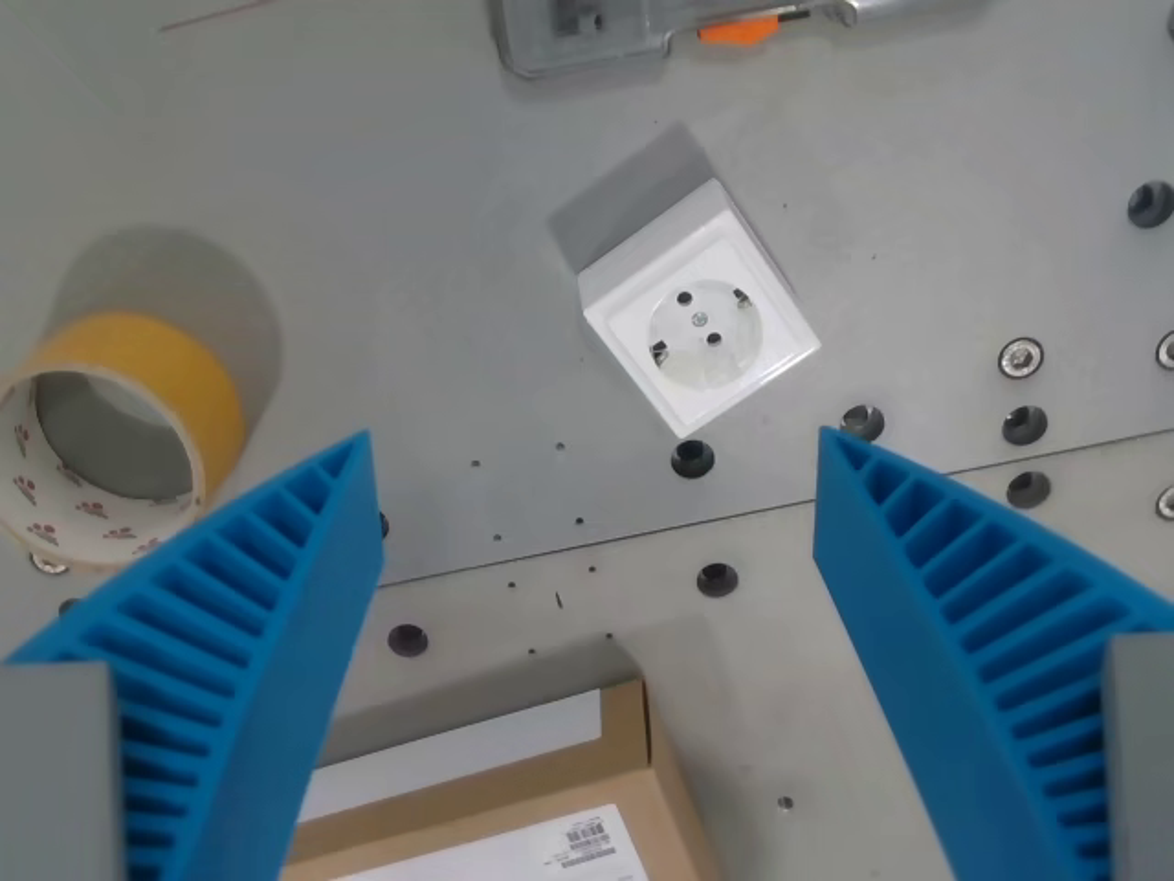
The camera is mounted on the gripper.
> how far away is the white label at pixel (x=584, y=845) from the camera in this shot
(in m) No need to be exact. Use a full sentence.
Relative to the camera, the white label at pixel (x=584, y=845) sits at a depth of 0.47 meters.
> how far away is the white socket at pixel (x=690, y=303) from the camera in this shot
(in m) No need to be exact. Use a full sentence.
Relative to the camera, the white socket at pixel (x=690, y=303) sits at a depth of 0.40 meters.
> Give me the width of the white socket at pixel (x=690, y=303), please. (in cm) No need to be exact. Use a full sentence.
Edge to edge, the white socket at pixel (x=690, y=303) spans 6 centimeters.
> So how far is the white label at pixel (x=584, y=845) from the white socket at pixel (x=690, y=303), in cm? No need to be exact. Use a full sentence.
The segment joining the white label at pixel (x=584, y=845) and the white socket at pixel (x=690, y=303) has a length of 23 centimeters.
